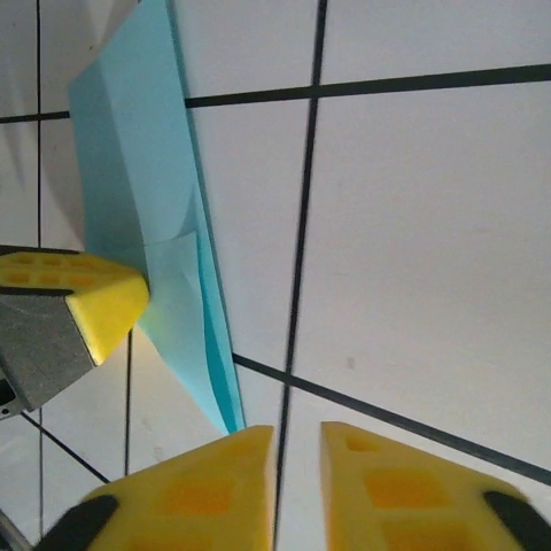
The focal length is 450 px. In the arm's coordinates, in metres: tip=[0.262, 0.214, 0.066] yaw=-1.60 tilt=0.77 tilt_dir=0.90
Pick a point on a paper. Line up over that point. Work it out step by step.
Paper: pixel (144, 206)
Where the gripper would land: (409, 387)
Gap right in the image ≈ -0.127 m
Gap up in the image ≈ 0.067 m
Image right, in the arm's axes = (cos(yaw), sin(yaw)) = (cos(-1.60), sin(-1.60)) = (-0.029, -1.000)
Image up, in the arm's axes = (-sin(yaw), cos(yaw)) = (1.000, -0.029)
Move = gap right · image right + gap up · image up = -0.127 · (-0.029, -1.000) + 0.067 · (1.000, -0.029) = (0.071, 0.125) m
Goal = tip + move = (0.262, 0.214) + (0.071, 0.125) = (0.333, 0.339) m
Length of the move = √(0.071² + 0.125²) = 0.144 m
Lined up to begin with (within 0.02 m)? 0.144 ≥ 0.02, so no
